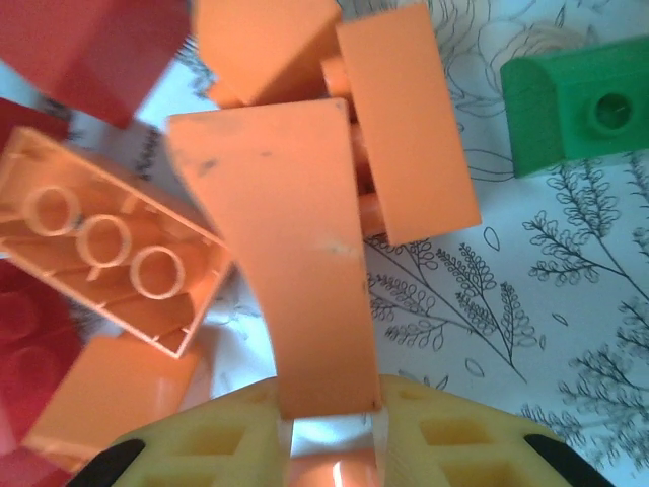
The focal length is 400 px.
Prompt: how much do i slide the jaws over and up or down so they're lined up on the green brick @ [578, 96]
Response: 2.0 inches to the right and 2.6 inches up in the gripper's own frame.

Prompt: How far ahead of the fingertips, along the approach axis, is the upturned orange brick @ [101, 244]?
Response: Estimated 0.9 inches.

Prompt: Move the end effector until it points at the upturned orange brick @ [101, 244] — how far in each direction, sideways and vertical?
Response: 2.3 inches to the left and 1.1 inches up, roughly.

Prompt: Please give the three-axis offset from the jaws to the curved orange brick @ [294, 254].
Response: 0.3 inches to the left, 1.4 inches up and 0.1 inches forward in the gripper frame.

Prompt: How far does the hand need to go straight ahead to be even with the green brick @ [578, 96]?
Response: 0.6 inches or so.

